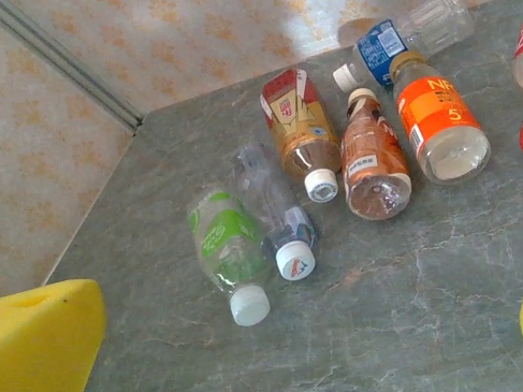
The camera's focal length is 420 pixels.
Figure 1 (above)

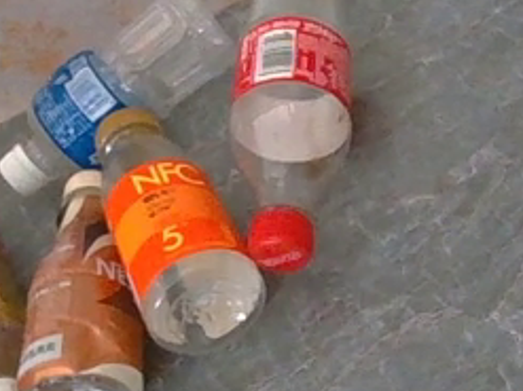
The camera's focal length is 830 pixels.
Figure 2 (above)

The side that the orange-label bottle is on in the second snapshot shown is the left.
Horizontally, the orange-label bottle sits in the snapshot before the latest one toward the right.
